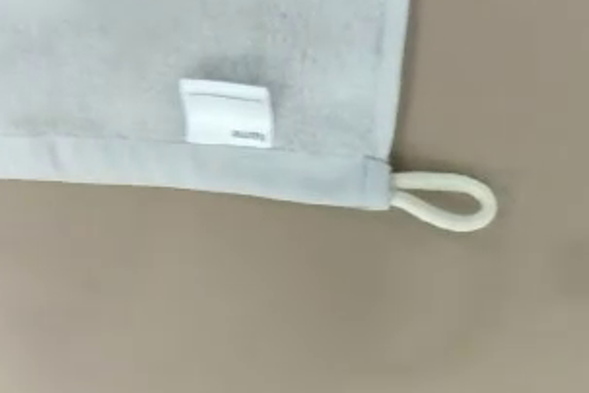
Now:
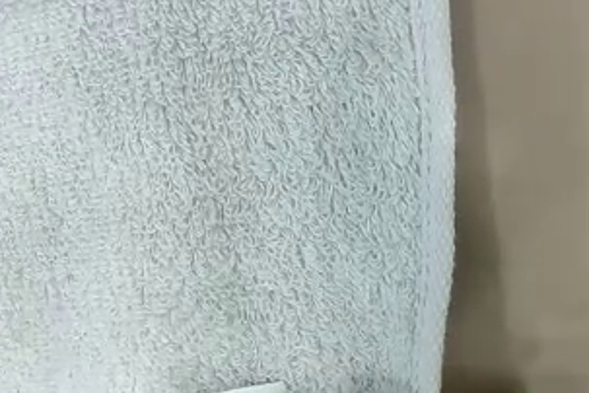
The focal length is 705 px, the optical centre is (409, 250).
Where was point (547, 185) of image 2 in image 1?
out of view
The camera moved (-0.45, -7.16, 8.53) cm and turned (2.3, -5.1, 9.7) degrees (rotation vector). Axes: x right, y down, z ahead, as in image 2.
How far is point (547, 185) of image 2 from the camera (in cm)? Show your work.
Match in image 1: out of view, so can't triangulate
Estimated depth ≈ 13.4 cm
